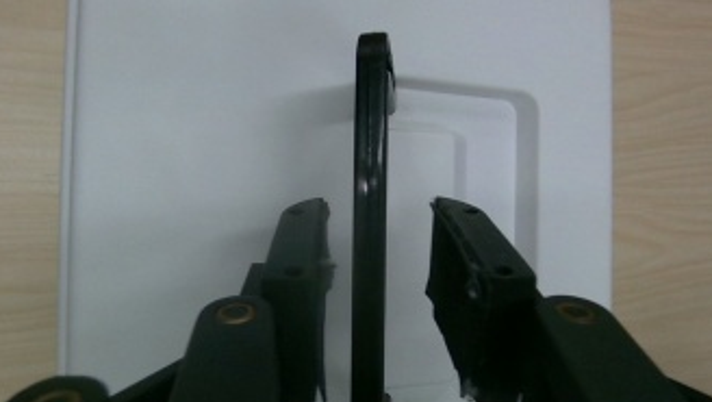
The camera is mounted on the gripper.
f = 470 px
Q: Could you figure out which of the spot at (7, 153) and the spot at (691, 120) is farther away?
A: the spot at (691, 120)
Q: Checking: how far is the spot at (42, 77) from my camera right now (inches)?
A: 9.4 in
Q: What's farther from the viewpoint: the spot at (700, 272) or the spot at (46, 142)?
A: the spot at (700, 272)
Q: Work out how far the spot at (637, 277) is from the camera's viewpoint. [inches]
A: 14.2 in
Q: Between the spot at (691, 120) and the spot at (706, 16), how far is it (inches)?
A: 3.3 in
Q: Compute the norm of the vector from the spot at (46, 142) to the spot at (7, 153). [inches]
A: 0.7 in
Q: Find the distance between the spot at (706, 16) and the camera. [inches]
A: 15.2 in
